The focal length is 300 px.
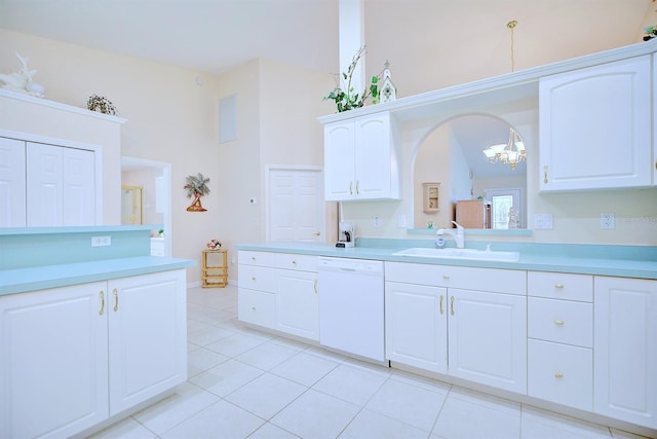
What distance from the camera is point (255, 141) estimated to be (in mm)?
4973

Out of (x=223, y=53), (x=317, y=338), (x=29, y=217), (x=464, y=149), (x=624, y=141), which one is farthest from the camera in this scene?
(x=464, y=149)

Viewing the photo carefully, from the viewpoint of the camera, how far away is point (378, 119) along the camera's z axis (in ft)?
8.70

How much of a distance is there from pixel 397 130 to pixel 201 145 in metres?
4.00

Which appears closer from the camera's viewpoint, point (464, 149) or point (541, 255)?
point (541, 255)

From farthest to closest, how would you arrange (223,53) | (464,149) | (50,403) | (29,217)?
(464,149) > (223,53) > (29,217) > (50,403)

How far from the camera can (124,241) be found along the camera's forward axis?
212 cm

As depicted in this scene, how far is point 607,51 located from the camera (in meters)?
1.79

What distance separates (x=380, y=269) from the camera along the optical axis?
2.29 metres

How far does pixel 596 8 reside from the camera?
11.0ft

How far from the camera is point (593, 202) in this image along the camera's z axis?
2074 millimetres

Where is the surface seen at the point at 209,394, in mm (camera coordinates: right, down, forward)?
(-805, 1185, 2012)

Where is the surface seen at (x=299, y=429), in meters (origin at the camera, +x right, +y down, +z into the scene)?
(-0.17, 1.19, 1.69)

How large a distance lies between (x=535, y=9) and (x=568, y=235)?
2895 millimetres

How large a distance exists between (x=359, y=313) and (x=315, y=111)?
12.8 feet

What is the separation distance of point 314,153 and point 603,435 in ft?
15.1

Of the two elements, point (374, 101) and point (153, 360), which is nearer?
point (153, 360)

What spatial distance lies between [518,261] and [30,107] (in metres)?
5.13

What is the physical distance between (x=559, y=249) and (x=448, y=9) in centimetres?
296

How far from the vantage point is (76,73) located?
13.7ft

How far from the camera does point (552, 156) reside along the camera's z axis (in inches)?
77.6

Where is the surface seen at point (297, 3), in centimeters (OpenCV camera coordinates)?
(-37, -257, 354)
